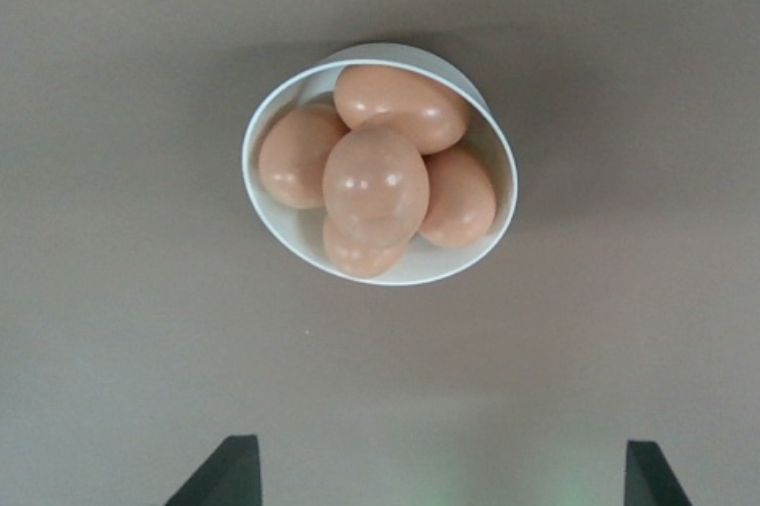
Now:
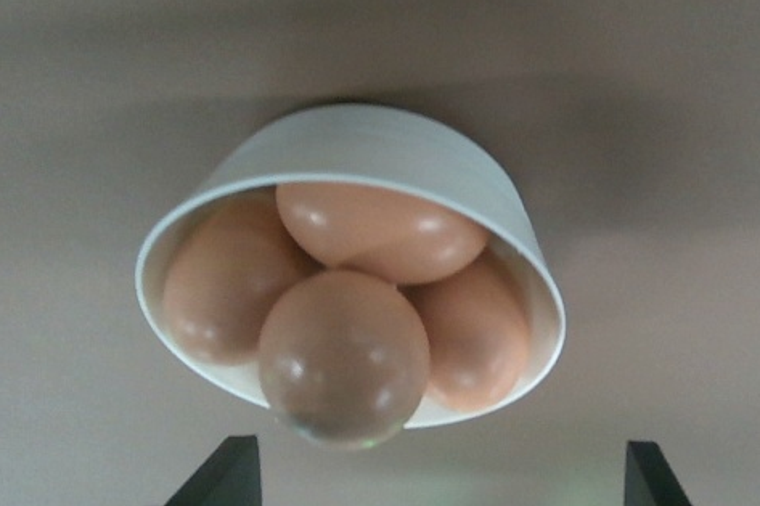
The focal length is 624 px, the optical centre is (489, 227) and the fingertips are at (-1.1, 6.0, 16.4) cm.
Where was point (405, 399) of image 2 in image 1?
[414, 214]
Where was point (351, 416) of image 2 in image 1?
[379, 215]
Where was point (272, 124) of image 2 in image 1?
[334, 53]
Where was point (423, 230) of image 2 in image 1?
[426, 114]
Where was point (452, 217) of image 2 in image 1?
[445, 102]
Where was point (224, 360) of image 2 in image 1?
[296, 200]
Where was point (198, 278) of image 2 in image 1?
[282, 142]
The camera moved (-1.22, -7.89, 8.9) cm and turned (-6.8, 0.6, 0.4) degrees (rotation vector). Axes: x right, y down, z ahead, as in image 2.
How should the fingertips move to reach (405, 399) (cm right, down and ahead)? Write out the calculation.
In image 1: (414, 214)
Lens distortion: small
Without the rotation = (414, 214) rotated by (6.8, -0.6, -0.4) degrees = (406, 140)
Parallax in y = 140 − 399 = -259 px
Pixels from centre = 140 − 227 = -87 px
Depth = (focal length × move down − pixels from centre × move ahead) ÷ parallax = (624 × (-7.89) − (-87) × 8.9) ÷ (-259) = (-4923.36 − (-774.3)) ÷ (-259) = -4149.06 ÷ (-259) = 16.0 cm
Right of the camera = (x − centre x) × depth ÷ focal length = (405 − 489) × 16.0 ÷ 624 = -2.2 cm
Down from the camera = (y − centre y) × depth ÷ focal length = (399 − 227) × 16.0 ÷ 624 = 4.4 cm
From the fingertips = (right, down, depth) − fingertips = (-2.2, 4.4, 16.0) − (-1.1, 6.0, 16.4) = (-1.1, -1.6, -0.4) cm
Between the fingers? maybe
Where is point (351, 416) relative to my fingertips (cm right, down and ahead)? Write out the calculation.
In image 1: (379, 215)
Lens distortion: small
Without the rotation = (379, 215) rotated by (6.8, -0.6, -0.4) degrees = (371, 141)
Parallax in y = 141 − 416 = -275 px
Pixels from centre = 141 − 227 = -86 px
Depth = (focal length × move down − pixels from centre × move ahead) ÷ parallax = (624 × (-7.89) − (-86) × 8.9) ÷ (-275) = (-4923.36 − (-765.4)) ÷ (-275) = -4157.96 ÷ (-275) = 15.1 cm
Right of the camera = (x − centre x) × depth ÷ focal length = (351 − 489) × 15.1 ÷ 624 = -3.3 cm
Down from the camera = (y − centre y) × depth ÷ focal length = (416 − 227) × 15.1 ÷ 624 = 4.6 cm
From the fingertips = (right, down, depth) − fingertips = (-3.3, 4.6, 15.1) − (-1.1, 6.0, 16.4) = (-2.2, -1.4, -1.3) cm
Between the fingers? maybe
